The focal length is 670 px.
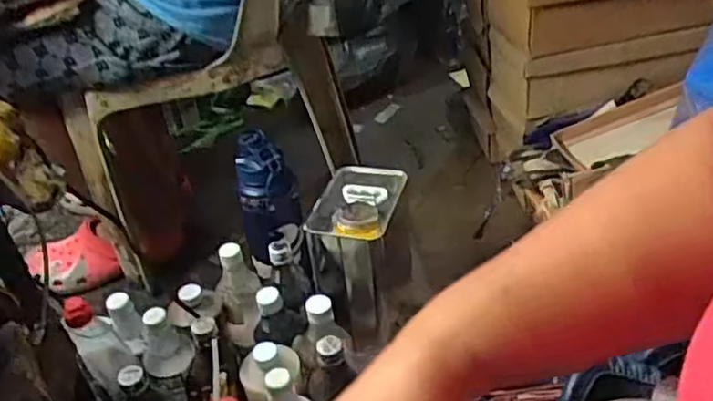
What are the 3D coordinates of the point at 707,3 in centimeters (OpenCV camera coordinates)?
(53.7, -30.2, 102.5)

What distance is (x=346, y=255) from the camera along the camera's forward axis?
0.910 metres

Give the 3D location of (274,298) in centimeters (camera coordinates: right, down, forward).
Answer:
(-10.2, 12.3, 83.8)

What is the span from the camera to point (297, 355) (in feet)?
2.717

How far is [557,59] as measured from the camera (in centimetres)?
102.9

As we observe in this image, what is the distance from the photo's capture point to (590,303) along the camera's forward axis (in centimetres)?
31.1

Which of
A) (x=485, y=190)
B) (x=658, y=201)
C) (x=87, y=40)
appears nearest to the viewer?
(x=658, y=201)

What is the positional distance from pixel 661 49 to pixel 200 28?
2.306 ft

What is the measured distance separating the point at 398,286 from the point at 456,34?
0.771 m

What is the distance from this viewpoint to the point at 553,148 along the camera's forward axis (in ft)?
3.476

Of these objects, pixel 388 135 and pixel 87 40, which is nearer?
pixel 87 40

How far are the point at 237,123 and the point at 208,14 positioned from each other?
72.4cm

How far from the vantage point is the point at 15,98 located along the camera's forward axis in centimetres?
94.4

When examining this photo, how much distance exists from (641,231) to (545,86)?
77.7 cm

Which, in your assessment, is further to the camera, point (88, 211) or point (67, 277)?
point (88, 211)

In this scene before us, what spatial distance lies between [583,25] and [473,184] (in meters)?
0.368

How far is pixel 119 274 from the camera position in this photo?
1162mm

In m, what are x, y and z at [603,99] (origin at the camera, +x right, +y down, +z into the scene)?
(0.394, -0.161, 1.068)

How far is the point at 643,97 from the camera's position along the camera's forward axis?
1.051 metres

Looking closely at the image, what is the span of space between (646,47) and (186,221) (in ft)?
2.836

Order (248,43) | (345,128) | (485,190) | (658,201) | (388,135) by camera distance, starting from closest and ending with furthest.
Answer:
(658,201) → (248,43) → (345,128) → (485,190) → (388,135)

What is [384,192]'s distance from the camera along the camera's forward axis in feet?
3.035

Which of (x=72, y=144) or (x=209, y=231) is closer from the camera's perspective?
(x=72, y=144)
